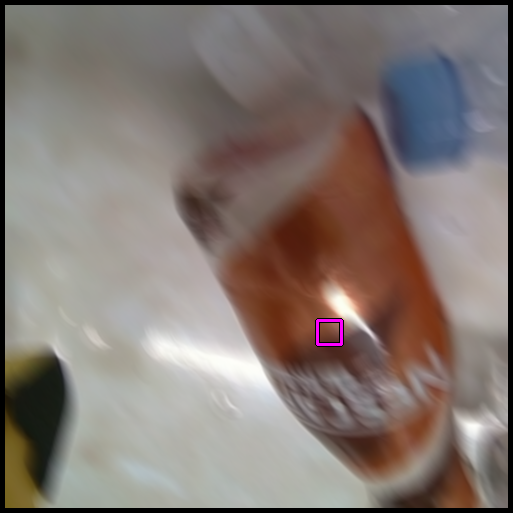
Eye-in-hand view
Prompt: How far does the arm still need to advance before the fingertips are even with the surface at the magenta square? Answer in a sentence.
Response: Along the gripper's pointing direction, the surface at the magenta square lies ahead of the fingertips by 0.030 meters.

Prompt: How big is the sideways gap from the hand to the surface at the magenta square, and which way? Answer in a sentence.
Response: I need to move sideways to line up with the surface at the magenta square, and the move is 0.009 meters right.

